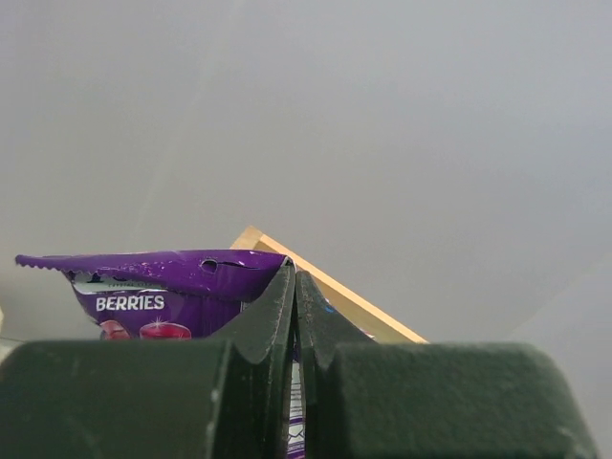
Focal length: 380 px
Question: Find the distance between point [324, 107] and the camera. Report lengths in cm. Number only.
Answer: 50.9

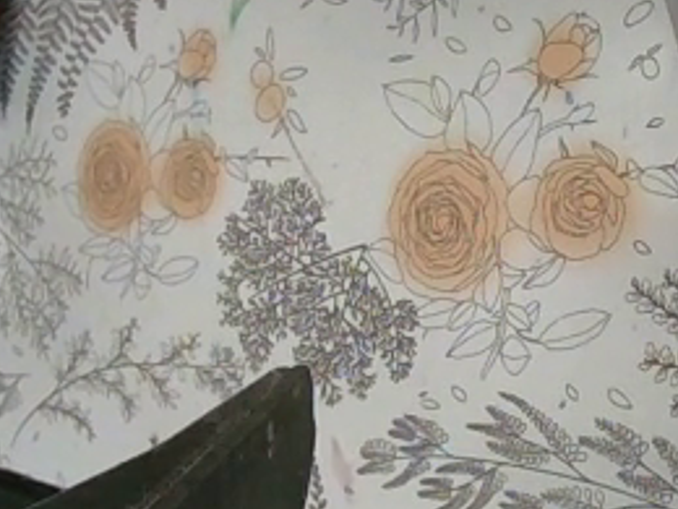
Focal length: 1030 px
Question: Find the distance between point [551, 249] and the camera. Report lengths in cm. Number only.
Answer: 25.4

